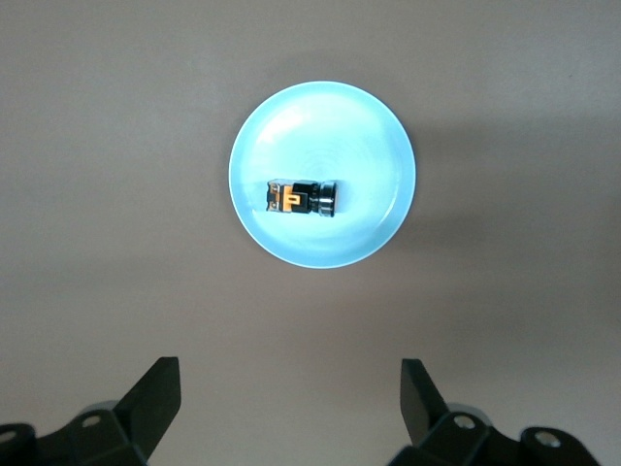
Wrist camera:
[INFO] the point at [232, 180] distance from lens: 37.8 centimeters
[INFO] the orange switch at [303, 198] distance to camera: 36.0 centimeters
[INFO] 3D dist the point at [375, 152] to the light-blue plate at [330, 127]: 5.1 centimeters
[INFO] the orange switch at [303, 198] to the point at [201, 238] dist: 13.3 centimeters
